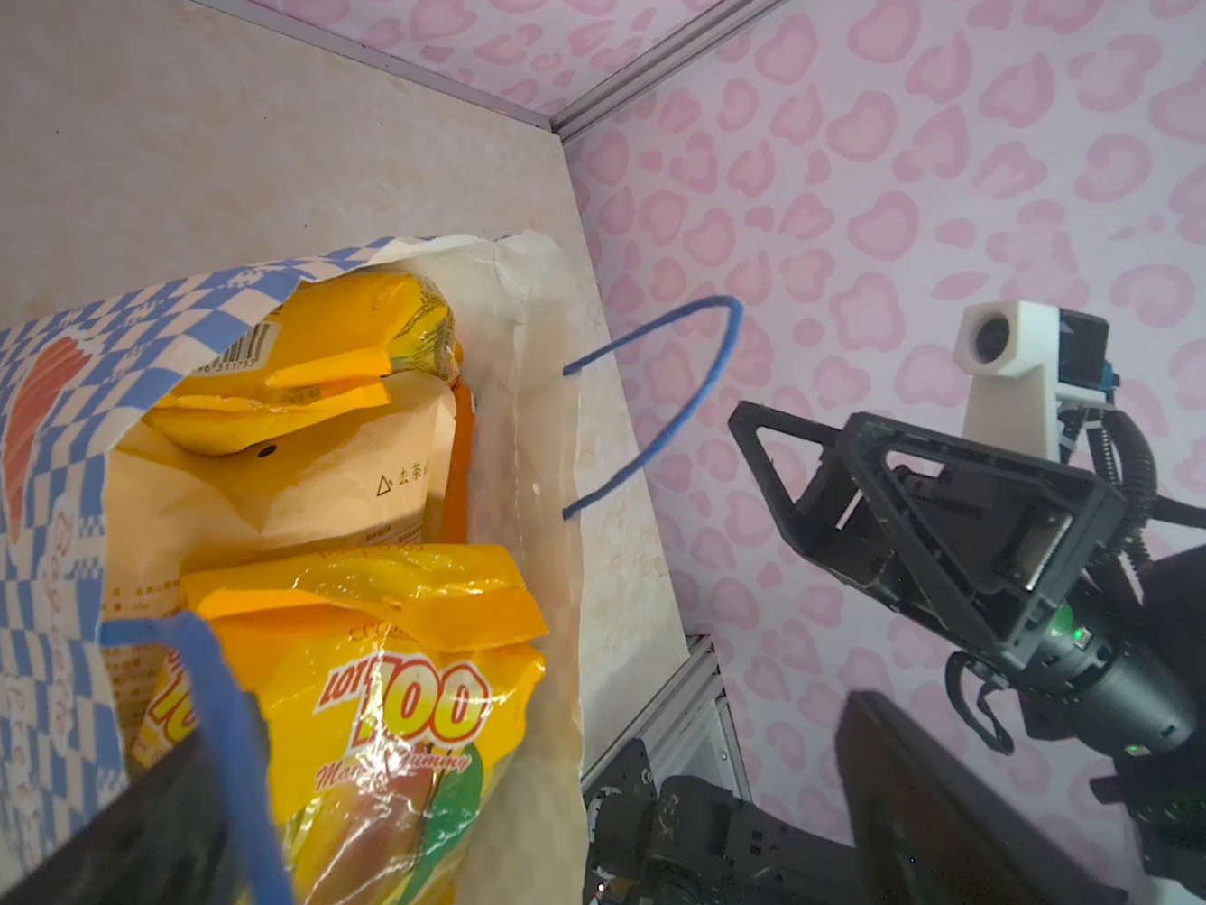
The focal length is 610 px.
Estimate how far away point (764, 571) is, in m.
0.815
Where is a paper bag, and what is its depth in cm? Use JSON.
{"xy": [22, 408], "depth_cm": 17.8}
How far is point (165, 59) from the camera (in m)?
0.452
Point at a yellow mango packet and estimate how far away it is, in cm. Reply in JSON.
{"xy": [376, 644], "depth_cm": 19.6}
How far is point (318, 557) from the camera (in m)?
0.208
